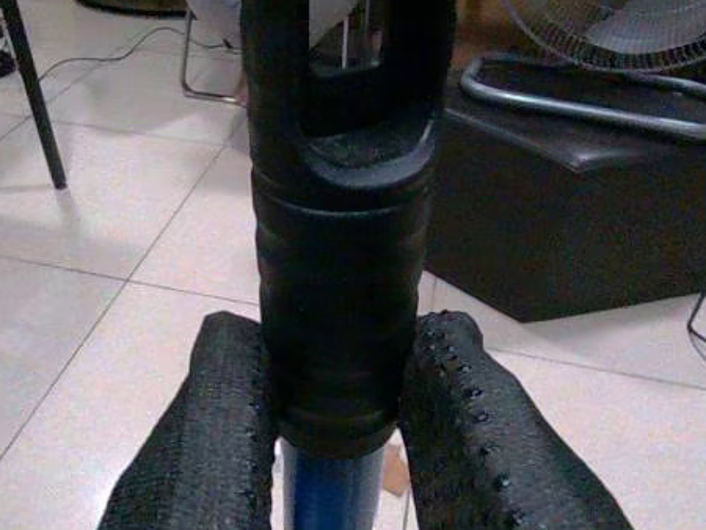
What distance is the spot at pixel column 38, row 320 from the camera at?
Seen from the camera, the spot at pixel column 38, row 320 lies at a depth of 1003 millimetres.
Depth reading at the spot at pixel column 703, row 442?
Looking through the camera, the spot at pixel column 703, row 442 is about 928 millimetres away.
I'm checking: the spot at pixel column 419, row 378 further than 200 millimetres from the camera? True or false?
false
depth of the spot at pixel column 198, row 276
From the viewpoint of this photo, the spot at pixel column 198, row 276 is 1117 millimetres away.
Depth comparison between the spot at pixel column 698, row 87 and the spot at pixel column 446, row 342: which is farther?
Comparing the spot at pixel column 698, row 87 with the spot at pixel column 446, row 342, the object at greater depth is the spot at pixel column 698, row 87.
